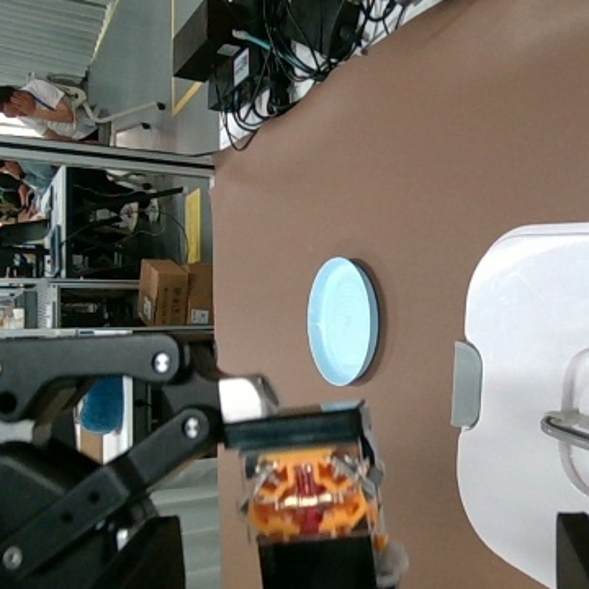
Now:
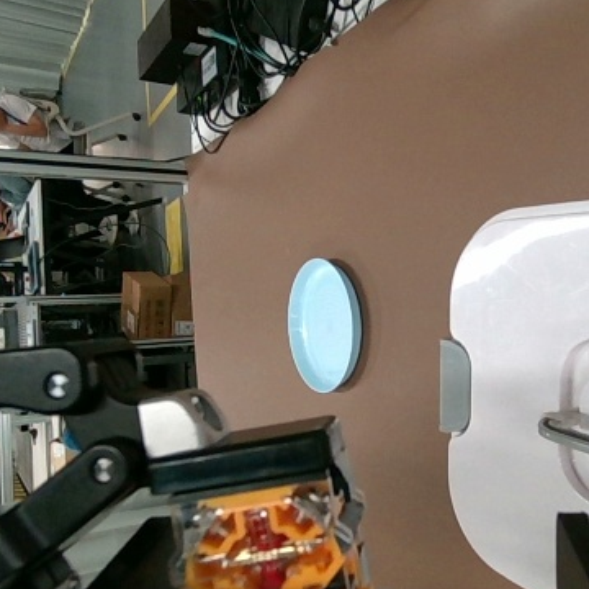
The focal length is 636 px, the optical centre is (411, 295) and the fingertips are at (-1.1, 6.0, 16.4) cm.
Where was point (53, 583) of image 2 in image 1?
[143, 514]
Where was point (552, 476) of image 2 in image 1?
[551, 469]
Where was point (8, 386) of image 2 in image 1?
[125, 362]
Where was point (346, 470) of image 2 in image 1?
[372, 442]
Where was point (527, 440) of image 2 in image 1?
[530, 436]
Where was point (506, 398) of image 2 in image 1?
[513, 397]
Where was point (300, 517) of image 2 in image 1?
[336, 473]
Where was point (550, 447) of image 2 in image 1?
[551, 442]
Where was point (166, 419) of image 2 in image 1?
[238, 393]
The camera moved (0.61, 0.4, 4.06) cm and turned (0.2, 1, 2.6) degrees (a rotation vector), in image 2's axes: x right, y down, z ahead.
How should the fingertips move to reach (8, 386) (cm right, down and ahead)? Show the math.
In image 1: (125, 362)
Lens distortion: small
With the camera's turn undone = (125, 362) rotated by (-0.2, -1, -2.6) degrees = (115, 378)
Disparity in x = 115 − 8 = 107 px
Pixels from centre = 115 − 411 = -296 px
Depth = (focal length × move right − pixels from centre × move ahead) ÷ disparity = (636 × 0.61 − (-296) × 4.06) ÷ 107 = (387.96 − (-1201.76)) ÷ 107 = 1589.72 ÷ 107 = 14.9 cm
Right of the camera = (x − centre x) × depth ÷ focal length = (8 − 411) × 14.9 ÷ 636 = -9.4 cm
Down from the camera = (y − centre y) × depth ÷ focal length = (386 − 295) × 14.9 ÷ 636 = 2.1 cm
From the fingertips = (right, down, depth) − fingertips = (-9.4, 2.1, 14.9) − (-1.1, 6.0, 16.4) = (-8.3, -3.9, -1.5) cm
Between the fingers? no
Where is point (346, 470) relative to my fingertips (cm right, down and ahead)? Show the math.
In image 1: (372, 442)
Lens distortion: small
With the camera's turn undone = (372, 442) rotated by (-0.2, -1, -2.6) degrees = (368, 446)
Disparity in y = 446 − 470 = -24 px
Pixels from centre = 446 − 295 = 151 px
Depth = (focal length × move down − pixels from centre × move ahead) ÷ disparity = (636 × 0.4 − 151 × 4.06) ÷ (-24) = (254.4 − 613.06) ÷ (-24) = -358.66 ÷ (-24) = 14.9 cm
Right of the camera = (x − centre x) × depth ÷ focal length = (346 − 411) × 14.9 ÷ 636 = -1.5 cm
Down from the camera = (y − centre y) × depth ÷ focal length = (470 − 295) × 14.9 ÷ 636 = 4.1 cm
From the fingertips = (right, down, depth) − fingertips = (-1.5, 4.1, 14.9) − (-1.1, 6.0, 16.4) = (-0.4, -1.9, -1.5) cm
Between the fingers? no
